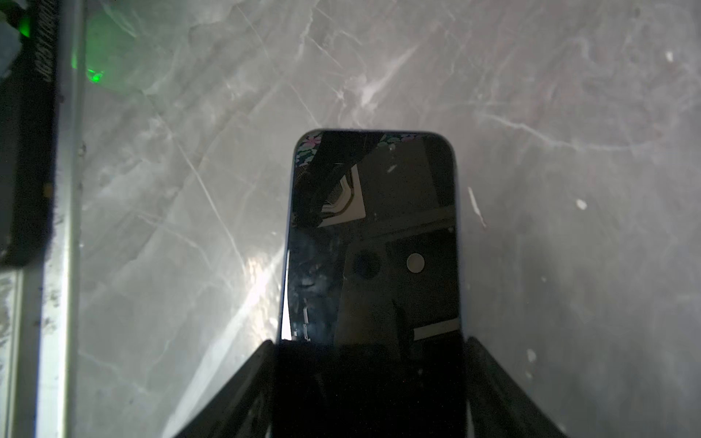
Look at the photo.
Euclidean distance the surface at (574, 371) to the surface at (555, 303): 2.6 cm.
camera range to the surface at (151, 213): 10.6 cm.
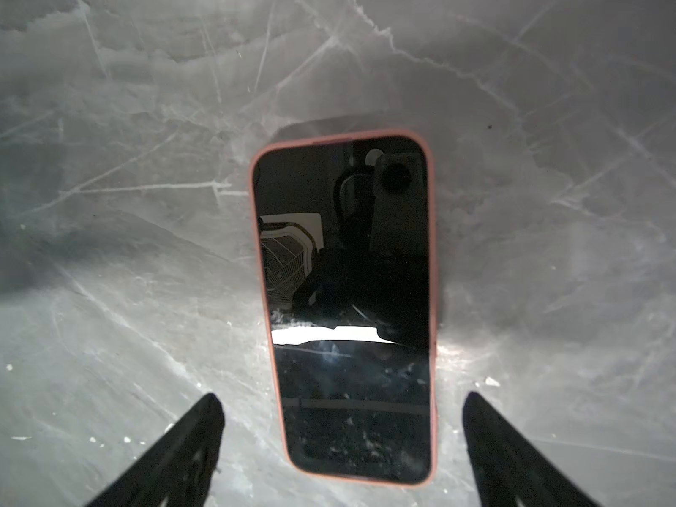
Euclidean distance the surface at (421, 177) to the surface at (231, 185): 8.4 cm.
camera range to the surface at (290, 309): 12.9 cm.
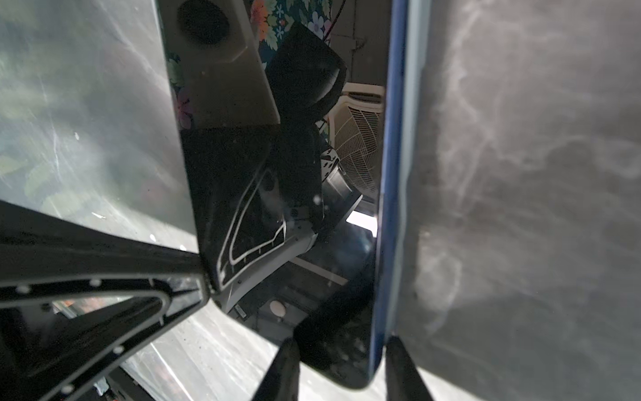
Euclidean distance the surface at (143, 369) to the surface at (474, 82): 34.0 cm.
camera range to the surface at (452, 150): 6.5 cm.
